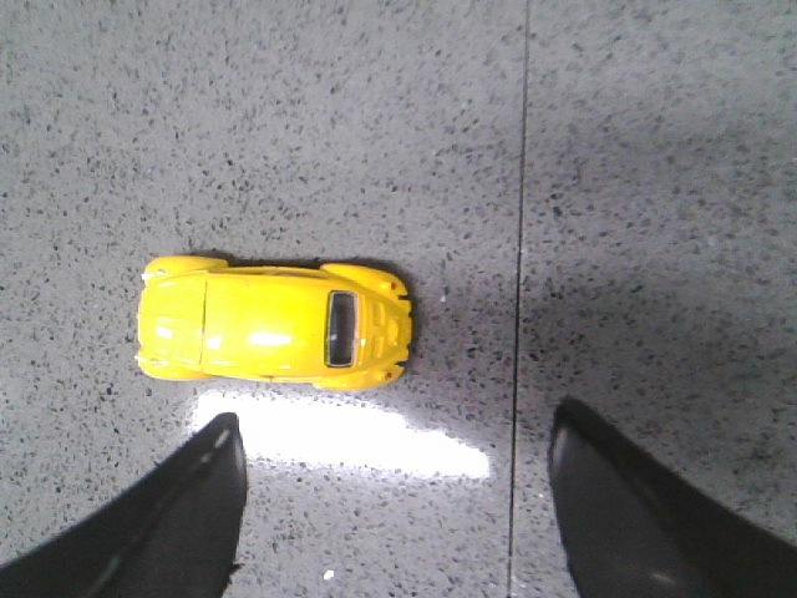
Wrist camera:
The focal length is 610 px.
Q1. Find the true width of the yellow beetle at (275, 324).
A1. 41 mm

Q2. Need depth of the yellow beetle at (275, 324) from the camera.
A2. 208 mm

Q3. From the image, estimate how long the yellow beetle at (275, 324) really is.
A3. 103 mm

